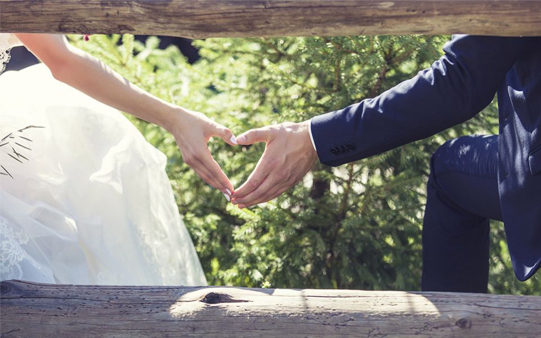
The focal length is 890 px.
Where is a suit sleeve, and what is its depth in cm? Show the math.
Location: (419, 101)
Opposite edges: (318, 154), (526, 45)
Span in pixels = √((526 - 318)² + (154 - 45)²) = 235 px
Actual span ≈ 35.8 cm
Distance from the camera = focal length × actual span / span in pixels = 890 × 35.8 / 235 = 135.6 cm
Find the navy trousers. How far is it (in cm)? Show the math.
Location: (460, 215)
Opposite edges: (449, 290), (471, 136)
Span in pixels = √((471 - 449)² + (290 - 136)²) = 156 px
Actual span ≈ 27.6 cm
Distance from the camera = focal length × actual span / span in pixels = 890 × 27.6 / 156 = 157.5 cm
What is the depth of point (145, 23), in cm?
122.1
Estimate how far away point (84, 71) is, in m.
1.493
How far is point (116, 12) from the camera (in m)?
1.215
